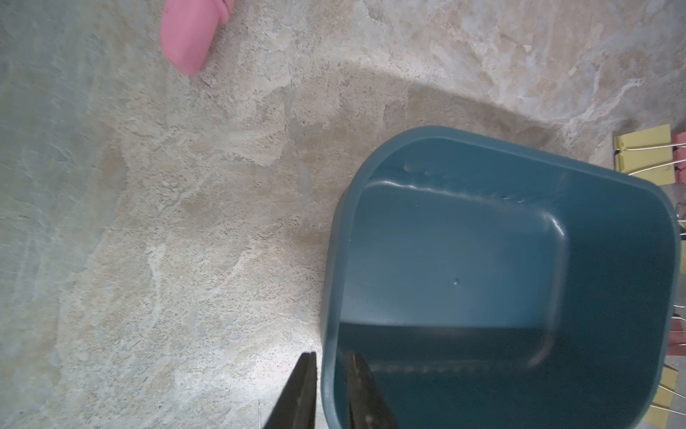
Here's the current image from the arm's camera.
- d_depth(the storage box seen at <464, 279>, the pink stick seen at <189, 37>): 6.6 cm
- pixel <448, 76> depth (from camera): 17.9 cm
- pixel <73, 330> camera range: 13.4 cm
